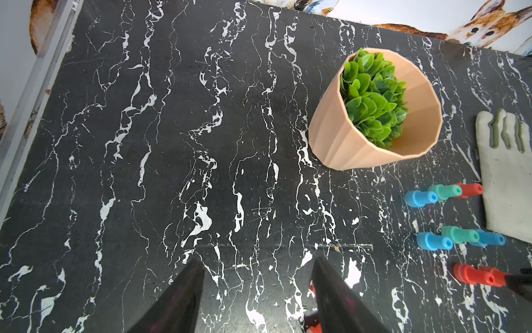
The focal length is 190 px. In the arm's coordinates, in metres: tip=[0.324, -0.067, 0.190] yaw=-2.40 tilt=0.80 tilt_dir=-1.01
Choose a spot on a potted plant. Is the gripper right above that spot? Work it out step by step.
Potted plant: pixel (342, 147)
Going straight down, the gripper lands at: (237, 242)
Gap right in the image ~ 0.118 m
Gap up in the image ~ 0.105 m
Image right, in the arm's axes = (cos(yaw), sin(yaw)) = (cos(-2.40), sin(-2.40)) = (-0.737, -0.675)
Image up, in the arm's axes = (-sin(yaw), cos(yaw)) = (0.675, -0.737)
Move = gap right * image right + gap up * image up = 0.118 * (-0.737, -0.675) + 0.105 * (0.675, -0.737) = (-0.016, -0.157) m
Goal = tip + move = (0.324, -0.067) + (-0.016, -0.157) = (0.308, -0.224) m
Length of the move = sqrt((-0.016)**2 + (-0.157)**2) = 0.158 m
Lined up (within 0.02 m)? 0.158 >= 0.02, so no
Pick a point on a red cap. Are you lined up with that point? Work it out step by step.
Red cap: pixel (468, 274)
Going straight down, the gripper lands at: (237, 242)
Gap right in the image ~ 0.353 m
Gap up in the image ~ -0.047 m
Image right, in the arm's axes = (cos(yaw), sin(yaw)) = (cos(-2.40), sin(-2.40)) = (-0.737, -0.675)
Image up, in the arm's axes = (-sin(yaw), cos(yaw)) = (0.675, -0.737)
Move = gap right * image right + gap up * image up = 0.353 * (-0.737, -0.675) + (-0.047) * (0.675, -0.737) = (-0.292, -0.204) m
Goal = tip + move = (0.324, -0.067) + (-0.292, -0.204) = (0.032, -0.271) m
Length of the move = sqrt((-0.292)**2 + (-0.204)**2) = 0.356 m
Lined up (within 0.02 m)? 0.356 >= 0.02, so no
